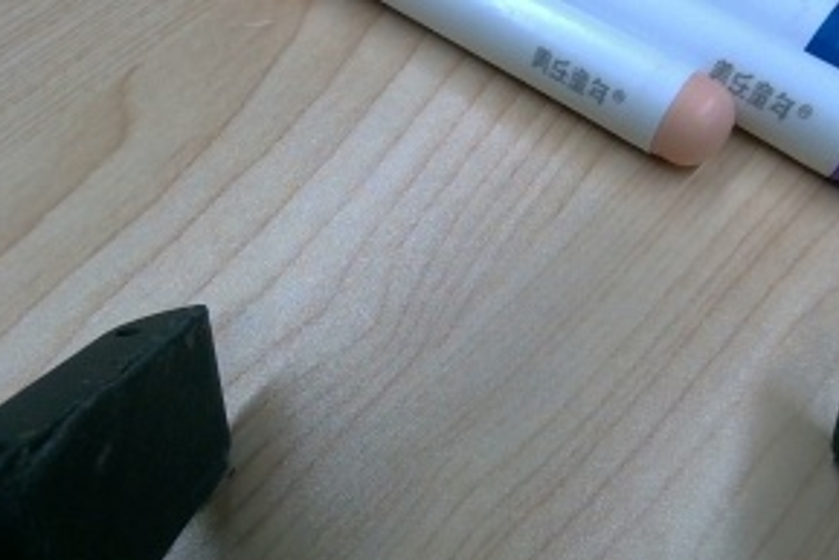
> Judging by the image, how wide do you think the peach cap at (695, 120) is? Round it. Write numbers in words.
one centimetre
